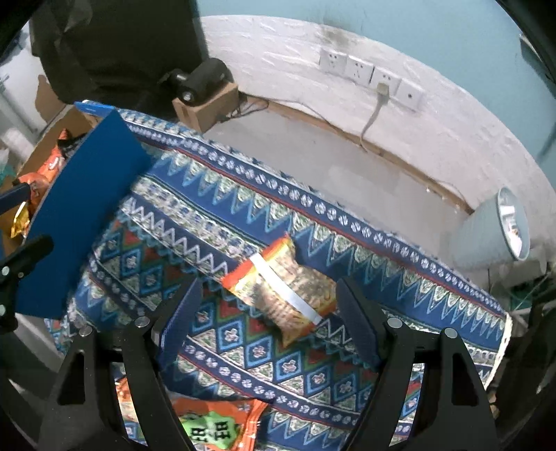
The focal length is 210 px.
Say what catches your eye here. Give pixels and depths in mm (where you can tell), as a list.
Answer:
- patterned tablecloth (243, 215): 233 mm
- orange-and-green bag (215, 427)
- orange-and-brown snack bag (281, 291): 182 mm
- pale bin (486, 239)

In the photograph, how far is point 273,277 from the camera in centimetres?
18.5

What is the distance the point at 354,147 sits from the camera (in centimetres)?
72.5

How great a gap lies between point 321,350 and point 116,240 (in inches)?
10.49

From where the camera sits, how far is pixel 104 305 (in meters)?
0.19

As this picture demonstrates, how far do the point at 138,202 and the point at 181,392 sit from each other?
0.23 metres

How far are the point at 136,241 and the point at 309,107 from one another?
744 mm

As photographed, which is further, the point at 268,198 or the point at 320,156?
the point at 320,156

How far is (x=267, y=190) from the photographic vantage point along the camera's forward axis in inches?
9.18

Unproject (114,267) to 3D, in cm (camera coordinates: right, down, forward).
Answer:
(-18.7, 5.2, 20.7)

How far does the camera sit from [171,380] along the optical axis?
175mm

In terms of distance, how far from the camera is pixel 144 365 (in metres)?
0.05

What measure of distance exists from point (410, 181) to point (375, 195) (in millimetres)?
181

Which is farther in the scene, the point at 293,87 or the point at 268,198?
the point at 293,87

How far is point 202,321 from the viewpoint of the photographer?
0.20 meters

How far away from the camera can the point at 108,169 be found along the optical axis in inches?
8.26

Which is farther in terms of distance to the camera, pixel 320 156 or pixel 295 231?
pixel 320 156

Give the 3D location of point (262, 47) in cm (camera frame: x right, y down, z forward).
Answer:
(-2.4, -61.9, 55.9)
